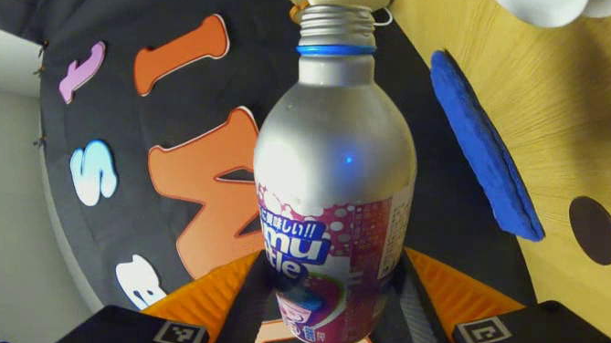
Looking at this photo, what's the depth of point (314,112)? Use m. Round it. about 0.10 m
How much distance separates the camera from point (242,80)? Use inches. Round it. about 23 in
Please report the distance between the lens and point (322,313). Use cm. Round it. about 12 cm
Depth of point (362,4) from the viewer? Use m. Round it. about 0.41 m
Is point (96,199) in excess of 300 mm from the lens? yes
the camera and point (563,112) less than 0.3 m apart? yes
